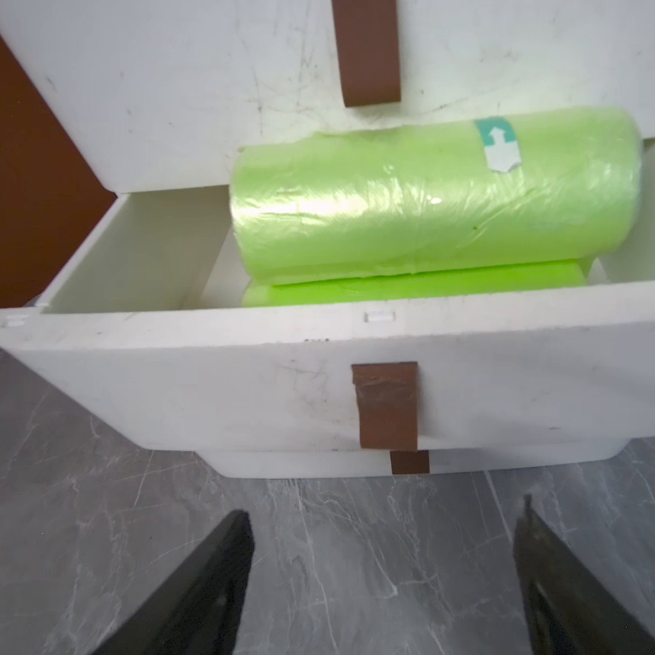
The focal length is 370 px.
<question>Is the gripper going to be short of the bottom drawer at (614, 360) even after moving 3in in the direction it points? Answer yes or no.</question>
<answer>no</answer>
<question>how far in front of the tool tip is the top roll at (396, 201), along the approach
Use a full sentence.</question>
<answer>Looking down the gripper's axis, the fingertips are behind the top roll at (396, 201) by 0.059m.</answer>
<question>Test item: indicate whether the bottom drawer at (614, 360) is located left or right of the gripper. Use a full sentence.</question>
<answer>Relative to the gripper, the bottom drawer at (614, 360) is on the right.</answer>
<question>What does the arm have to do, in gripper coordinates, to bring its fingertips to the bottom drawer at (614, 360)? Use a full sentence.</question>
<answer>The hand-frame displacement from the fingertips to the bottom drawer at (614, 360) is 0.073m right, 0.026m up and 0.035m forward.</answer>
